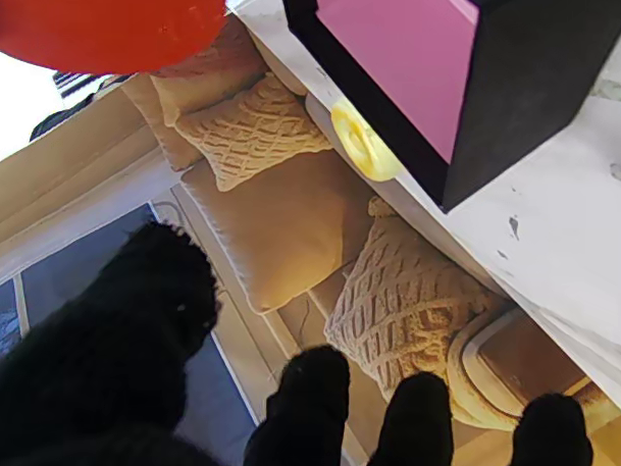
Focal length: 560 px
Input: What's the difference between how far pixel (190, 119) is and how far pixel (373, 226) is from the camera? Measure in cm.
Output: 25.6 cm.
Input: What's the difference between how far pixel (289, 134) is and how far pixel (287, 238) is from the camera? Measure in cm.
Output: 13.7 cm.
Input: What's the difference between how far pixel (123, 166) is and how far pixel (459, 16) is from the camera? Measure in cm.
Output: 66.7 cm.
